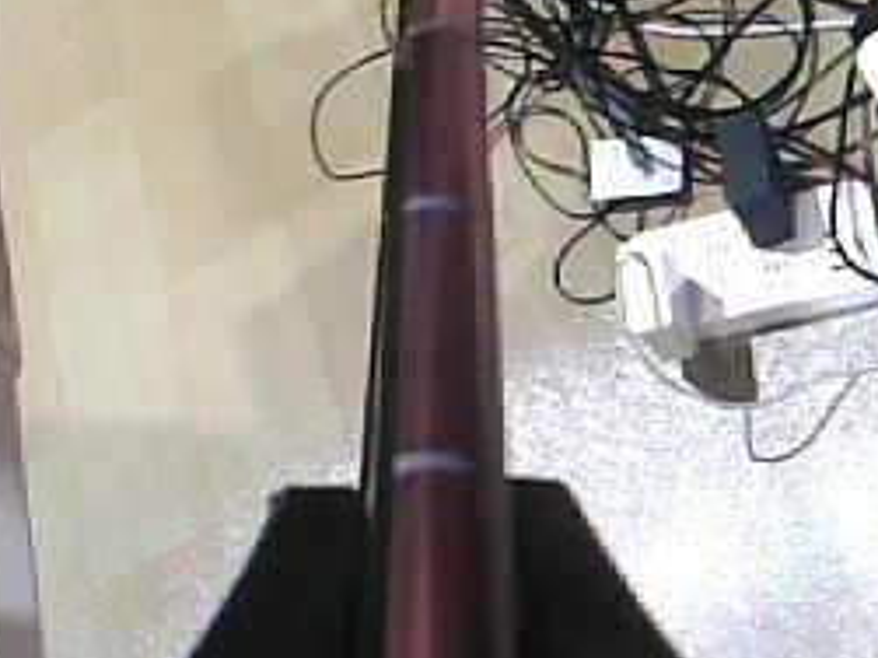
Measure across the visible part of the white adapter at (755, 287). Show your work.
Real size ~ 8.4 cm
Endpoints: (736, 217), (766, 325)
Size in the image = sqrt((766 - 736)**2 + (325 - 217)**2) = 112 px
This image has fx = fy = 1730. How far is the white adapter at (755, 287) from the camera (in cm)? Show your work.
Distance = focal length * real size / size in the image = 1730 * 8.4 / 112 = 129.8 cm
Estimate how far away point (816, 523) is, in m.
1.17
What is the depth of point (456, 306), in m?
0.12
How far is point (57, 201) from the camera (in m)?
1.60
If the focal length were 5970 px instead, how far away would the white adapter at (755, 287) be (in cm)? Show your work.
Distance = focal length * real size / size in the image = 5970 * 8.4 / 112 = 447.8 cm
